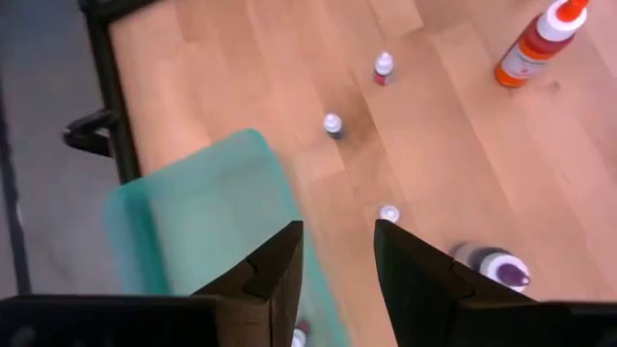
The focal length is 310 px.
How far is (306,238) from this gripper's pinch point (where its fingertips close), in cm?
23.8

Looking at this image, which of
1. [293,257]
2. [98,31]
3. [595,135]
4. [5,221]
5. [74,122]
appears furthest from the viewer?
[5,221]

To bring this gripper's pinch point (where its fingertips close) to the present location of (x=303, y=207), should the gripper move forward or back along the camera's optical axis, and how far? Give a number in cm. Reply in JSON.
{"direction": "forward", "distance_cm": 23.9}

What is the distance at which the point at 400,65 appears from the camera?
353mm

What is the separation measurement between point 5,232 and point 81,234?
0.423 metres

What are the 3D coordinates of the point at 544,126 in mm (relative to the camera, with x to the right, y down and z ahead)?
(237, -51, 314)

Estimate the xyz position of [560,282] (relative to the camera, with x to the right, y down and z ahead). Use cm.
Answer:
(23.4, 10.0, 29.0)

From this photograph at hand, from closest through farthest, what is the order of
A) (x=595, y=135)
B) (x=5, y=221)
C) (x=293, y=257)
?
(x=293, y=257) → (x=595, y=135) → (x=5, y=221)

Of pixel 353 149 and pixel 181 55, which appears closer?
pixel 353 149

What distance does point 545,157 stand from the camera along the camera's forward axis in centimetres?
31.0

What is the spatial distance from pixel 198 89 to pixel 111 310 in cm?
40.4

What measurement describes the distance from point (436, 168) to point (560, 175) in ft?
0.384

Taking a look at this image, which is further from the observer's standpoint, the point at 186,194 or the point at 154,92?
the point at 154,92

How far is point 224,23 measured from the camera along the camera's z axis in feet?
1.333

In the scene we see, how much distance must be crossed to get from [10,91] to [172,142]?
183.8 centimetres

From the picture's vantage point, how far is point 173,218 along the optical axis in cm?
37.4

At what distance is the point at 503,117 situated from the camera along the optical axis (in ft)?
1.061

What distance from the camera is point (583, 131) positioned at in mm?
307

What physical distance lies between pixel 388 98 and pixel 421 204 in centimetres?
12.2

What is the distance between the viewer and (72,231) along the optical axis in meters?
1.379

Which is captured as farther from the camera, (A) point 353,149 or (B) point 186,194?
(B) point 186,194

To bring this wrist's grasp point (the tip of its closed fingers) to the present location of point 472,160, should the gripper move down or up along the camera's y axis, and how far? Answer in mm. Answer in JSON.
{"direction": "up", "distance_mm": 36}

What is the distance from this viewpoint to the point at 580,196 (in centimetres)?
29.8

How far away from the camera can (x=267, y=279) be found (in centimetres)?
6.4

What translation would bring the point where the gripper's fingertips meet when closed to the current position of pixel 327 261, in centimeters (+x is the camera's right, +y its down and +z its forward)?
(0.7, 7.2, 22.4)

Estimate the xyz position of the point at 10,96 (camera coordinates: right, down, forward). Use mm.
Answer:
(-1525, -403, 1566)

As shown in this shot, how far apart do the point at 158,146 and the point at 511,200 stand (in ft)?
1.337
